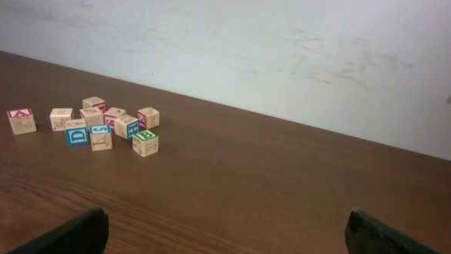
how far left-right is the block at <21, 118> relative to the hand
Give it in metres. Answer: Roughly 0.331 metres to the left for the block at <21, 118>.
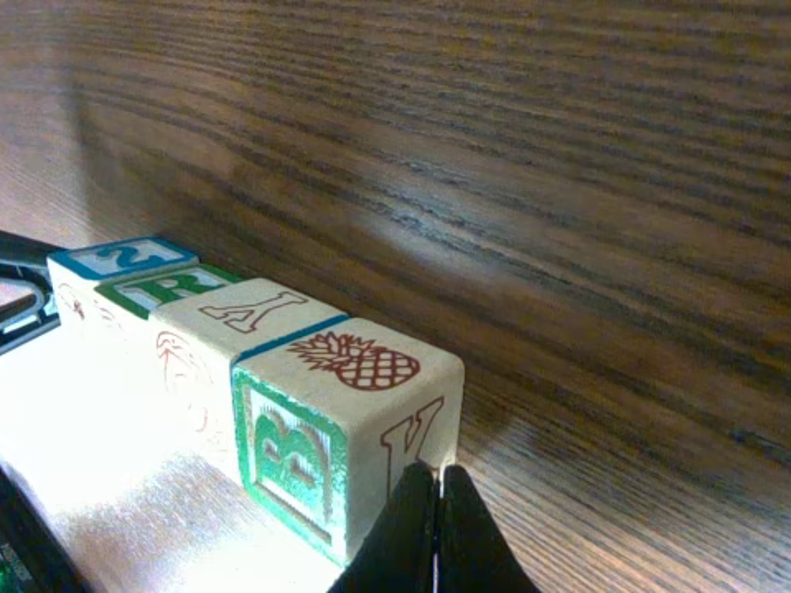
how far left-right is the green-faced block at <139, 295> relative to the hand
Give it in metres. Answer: Roughly 0.069 metres to the left for the green-faced block at <139, 295>.
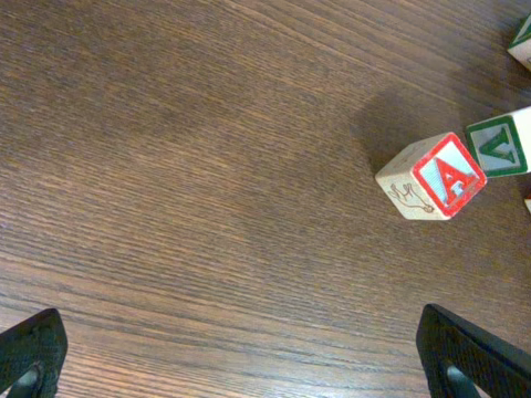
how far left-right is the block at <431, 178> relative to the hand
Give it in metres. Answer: Roughly 0.085 metres to the right for the block at <431, 178>.
